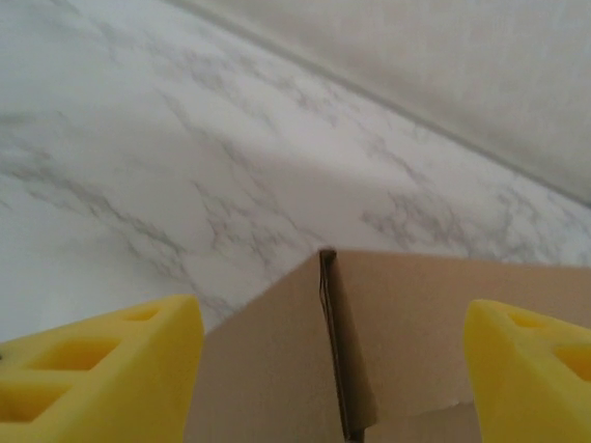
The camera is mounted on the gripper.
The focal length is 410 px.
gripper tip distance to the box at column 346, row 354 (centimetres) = 2.1
